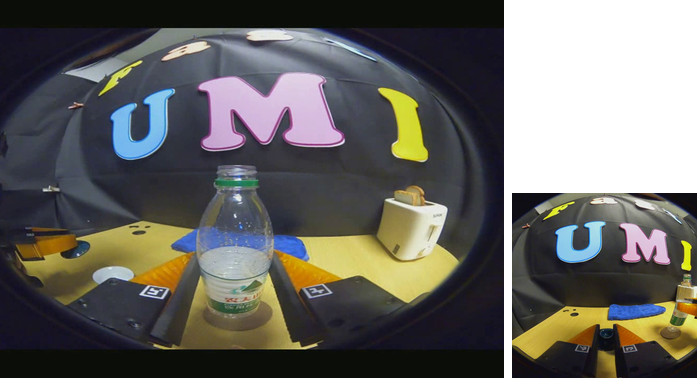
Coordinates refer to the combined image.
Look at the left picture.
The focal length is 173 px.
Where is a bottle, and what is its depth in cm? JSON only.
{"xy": [234, 247], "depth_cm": 11.5}
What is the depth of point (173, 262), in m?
0.125
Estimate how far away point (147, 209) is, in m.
0.625
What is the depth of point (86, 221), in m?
0.568
